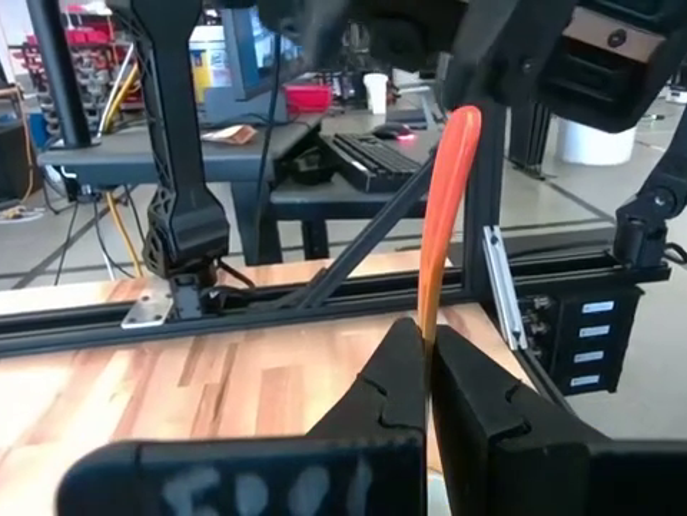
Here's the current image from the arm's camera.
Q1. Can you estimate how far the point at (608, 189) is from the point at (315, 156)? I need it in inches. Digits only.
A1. 132.7

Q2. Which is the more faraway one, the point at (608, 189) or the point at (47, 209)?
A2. point at (47, 209)

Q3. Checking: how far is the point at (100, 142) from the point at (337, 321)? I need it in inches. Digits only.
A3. 28.2

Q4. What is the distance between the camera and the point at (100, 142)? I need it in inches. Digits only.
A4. 40.2

